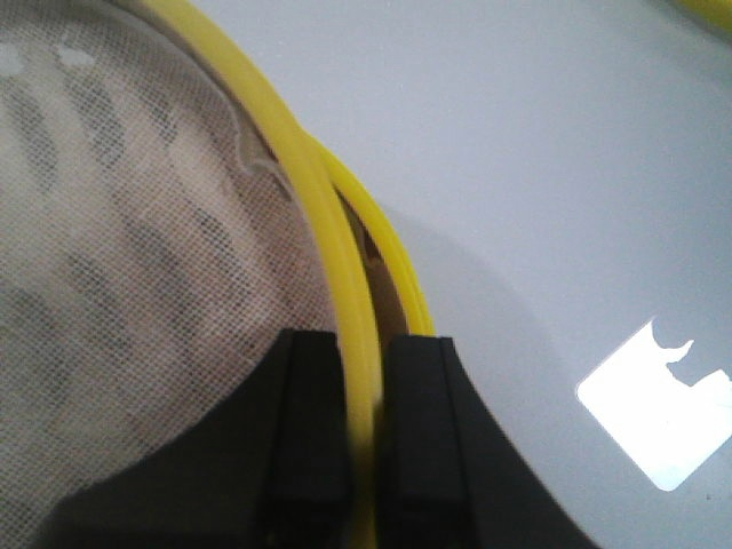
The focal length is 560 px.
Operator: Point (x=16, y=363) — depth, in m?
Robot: Roughly 0.141 metres.
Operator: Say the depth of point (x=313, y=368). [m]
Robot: 0.100 metres, roughly.
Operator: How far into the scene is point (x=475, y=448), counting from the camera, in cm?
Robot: Depth: 8.1 centimetres.
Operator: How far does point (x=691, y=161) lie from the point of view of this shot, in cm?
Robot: Its depth is about 23.0 centimetres.
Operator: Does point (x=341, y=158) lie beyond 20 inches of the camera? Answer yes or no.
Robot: no
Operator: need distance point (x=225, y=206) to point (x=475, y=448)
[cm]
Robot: That's roughly 8.9 centimetres.
